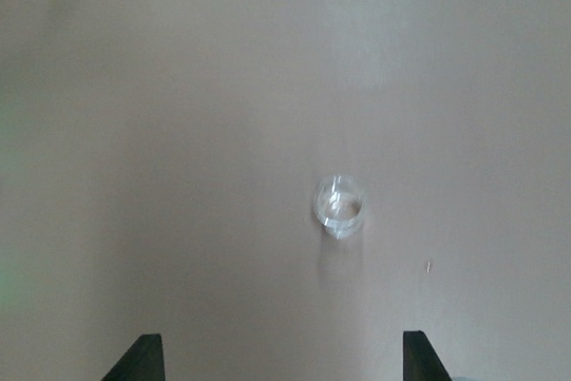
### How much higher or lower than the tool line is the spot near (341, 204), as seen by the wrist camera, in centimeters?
up by 1.0 centimeters

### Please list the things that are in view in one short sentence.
The view contains a small transparent round object, a tiny speck, a plain greyish surface, two dark gripper fingers and part of a pale bluish object at the bottom edge.

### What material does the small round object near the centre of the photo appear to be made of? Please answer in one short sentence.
It appears to be made of clear glass or plastic.

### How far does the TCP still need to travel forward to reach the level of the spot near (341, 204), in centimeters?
approx. 29.2 centimeters

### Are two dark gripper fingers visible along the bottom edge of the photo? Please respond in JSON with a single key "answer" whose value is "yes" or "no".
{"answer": "yes"}

